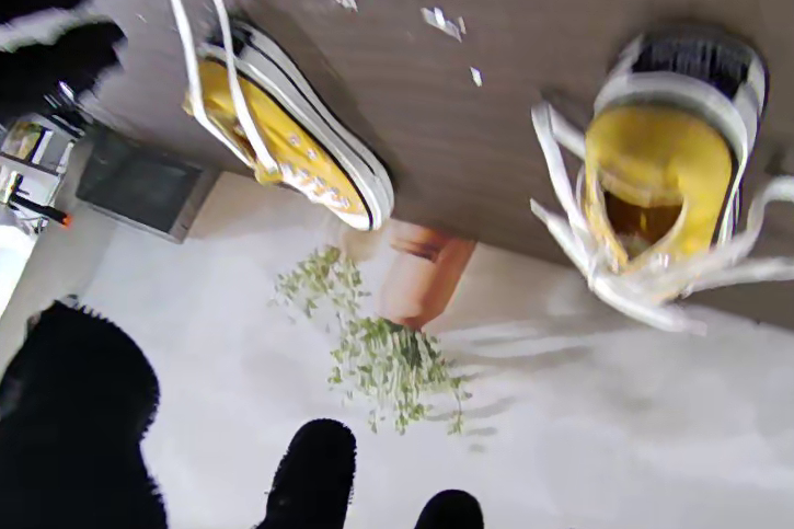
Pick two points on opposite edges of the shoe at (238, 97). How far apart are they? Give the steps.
Actual size ≈ 8.1 cm
Opposite edges: (204, 127), (287, 55)
Size in the image = √((287 - 204)² + (127 - 55)²) = 110 px
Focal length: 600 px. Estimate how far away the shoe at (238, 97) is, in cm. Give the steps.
Depth = focal length · actual size / size in the image = 600 · 8.1 / 110 = 44.2 cm
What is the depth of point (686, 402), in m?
0.47
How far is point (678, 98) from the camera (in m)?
0.23
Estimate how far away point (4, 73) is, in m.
0.25
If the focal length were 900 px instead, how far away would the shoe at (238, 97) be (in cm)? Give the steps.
Depth = focal length · actual size / size in the image = 900 · 8.1 / 110 = 66.3 cm
